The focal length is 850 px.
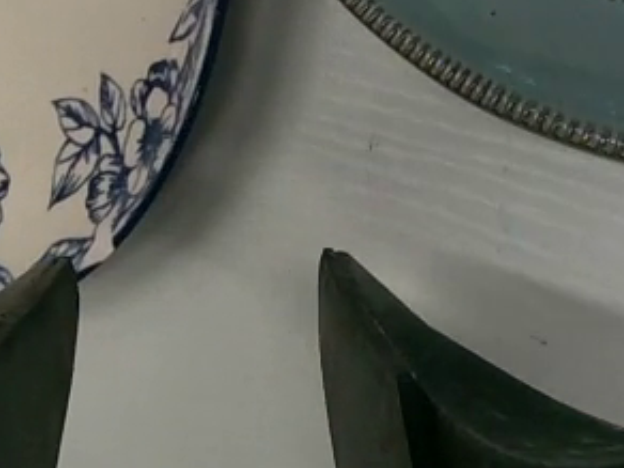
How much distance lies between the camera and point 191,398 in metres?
0.228

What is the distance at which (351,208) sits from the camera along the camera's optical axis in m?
0.200

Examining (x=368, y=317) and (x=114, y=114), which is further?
(x=114, y=114)

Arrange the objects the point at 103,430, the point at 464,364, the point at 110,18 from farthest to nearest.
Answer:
1. the point at 103,430
2. the point at 110,18
3. the point at 464,364

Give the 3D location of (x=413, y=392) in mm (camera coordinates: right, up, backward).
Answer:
(10, -16, -90)

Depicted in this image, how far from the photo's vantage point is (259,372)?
217 millimetres

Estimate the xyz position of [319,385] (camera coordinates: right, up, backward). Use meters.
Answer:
(0.001, -0.037, -0.210)

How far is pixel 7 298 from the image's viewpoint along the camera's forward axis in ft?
0.389

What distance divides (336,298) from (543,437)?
53mm

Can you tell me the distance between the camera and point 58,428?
0.133 m

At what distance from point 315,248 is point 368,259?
1.4 centimetres

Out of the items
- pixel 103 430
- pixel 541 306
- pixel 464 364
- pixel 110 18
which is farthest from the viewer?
pixel 103 430

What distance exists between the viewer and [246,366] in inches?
8.61

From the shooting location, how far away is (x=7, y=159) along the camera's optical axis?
240 millimetres

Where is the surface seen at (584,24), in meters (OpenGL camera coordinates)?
(0.051, 0.039, -0.160)

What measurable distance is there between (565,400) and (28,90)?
0.161 metres

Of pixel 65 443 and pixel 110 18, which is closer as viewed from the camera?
pixel 110 18

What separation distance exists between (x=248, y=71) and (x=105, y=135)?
0.044m

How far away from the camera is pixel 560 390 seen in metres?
0.184

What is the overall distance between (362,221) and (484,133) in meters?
0.035

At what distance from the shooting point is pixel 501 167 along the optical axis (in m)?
0.184

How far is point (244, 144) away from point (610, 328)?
0.093 meters

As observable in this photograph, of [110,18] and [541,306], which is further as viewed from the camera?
[110,18]
